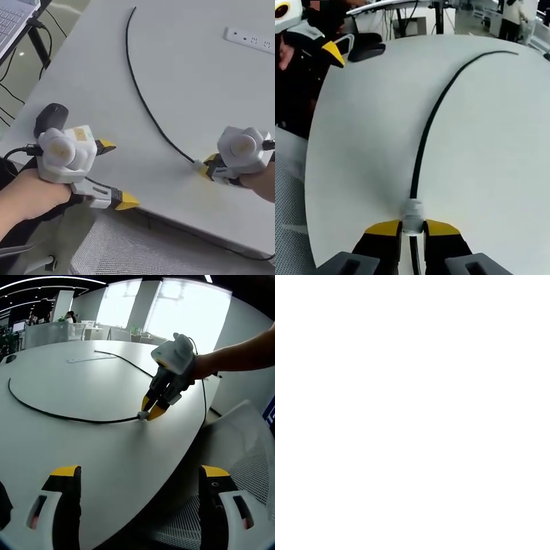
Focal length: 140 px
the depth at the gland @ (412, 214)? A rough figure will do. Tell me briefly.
About 101 mm from the camera.

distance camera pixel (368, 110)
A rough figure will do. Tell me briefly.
Maybe 202 mm.

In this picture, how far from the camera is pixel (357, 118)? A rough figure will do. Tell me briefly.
The depth is 196 mm.

